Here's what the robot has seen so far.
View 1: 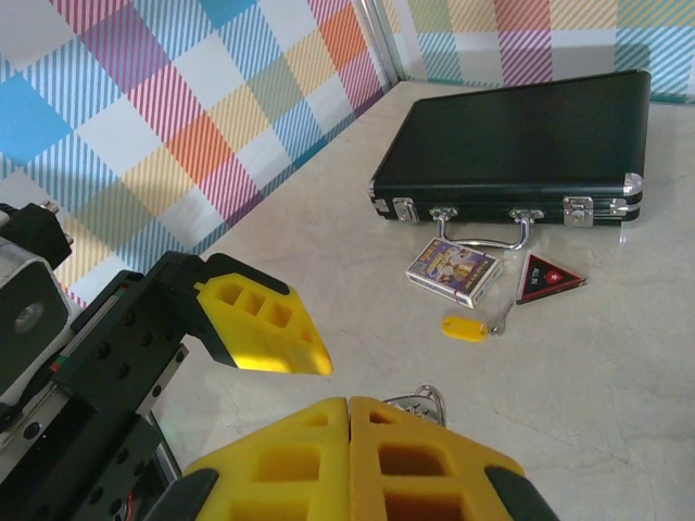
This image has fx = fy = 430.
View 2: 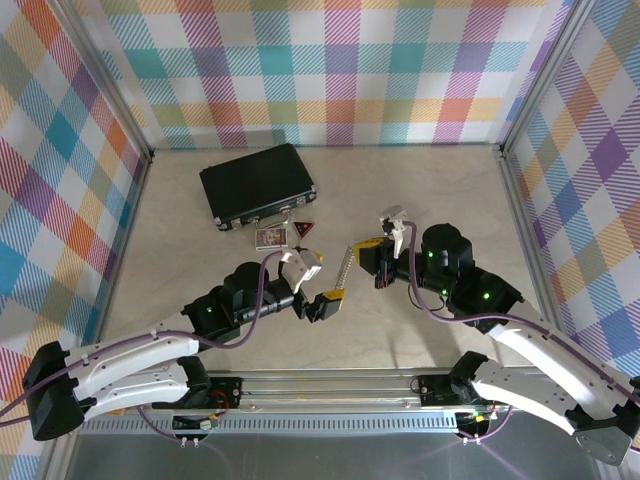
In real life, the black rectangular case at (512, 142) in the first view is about 29.4 cm long.
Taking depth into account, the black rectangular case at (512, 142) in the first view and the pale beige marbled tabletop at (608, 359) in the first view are 26.0 cm apart.
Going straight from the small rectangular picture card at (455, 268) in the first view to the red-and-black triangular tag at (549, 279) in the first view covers 9.4 cm.
